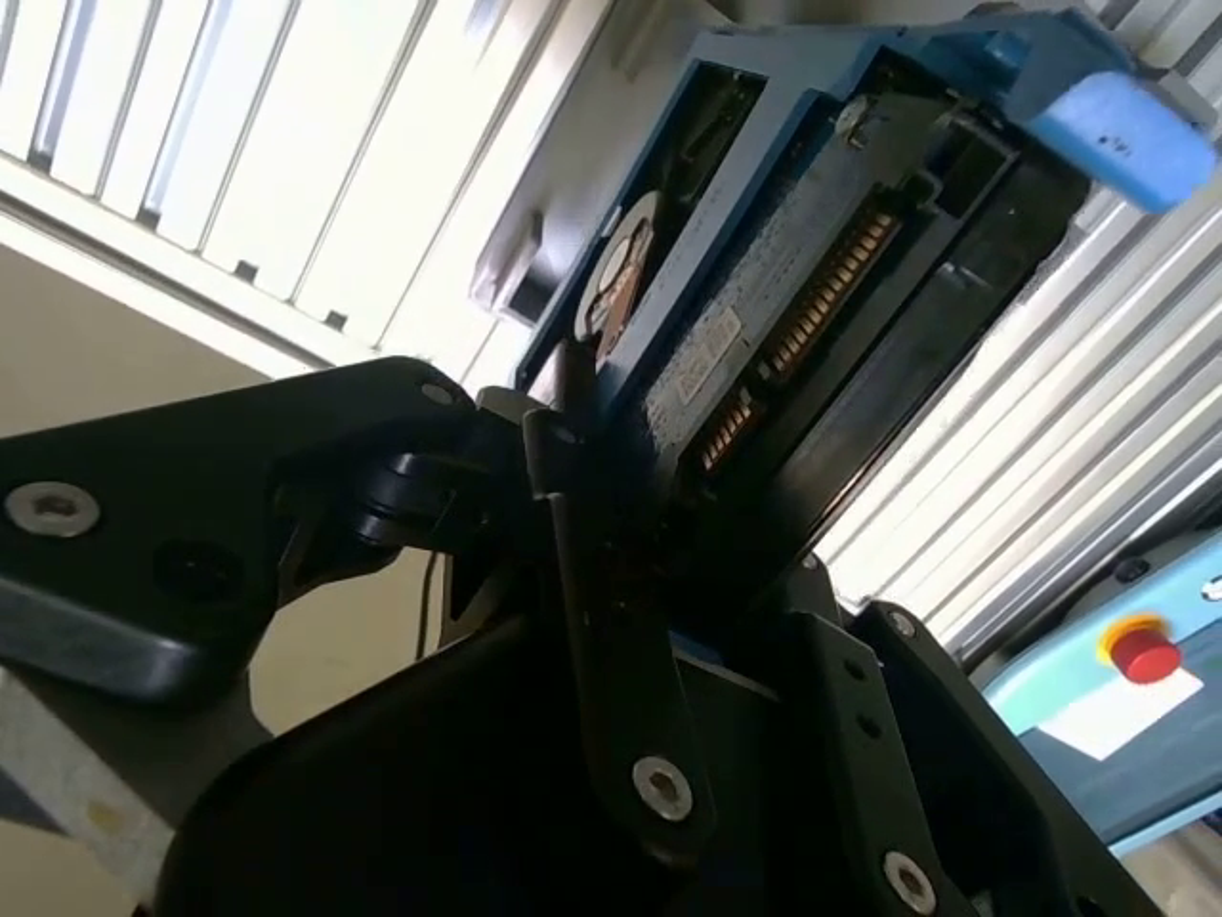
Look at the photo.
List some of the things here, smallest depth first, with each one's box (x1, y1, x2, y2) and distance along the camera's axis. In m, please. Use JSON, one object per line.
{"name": "red emergency stop button", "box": [1109, 627, 1182, 684], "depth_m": 0.381}
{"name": "light blue control panel", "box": [983, 531, 1222, 854], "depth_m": 0.465}

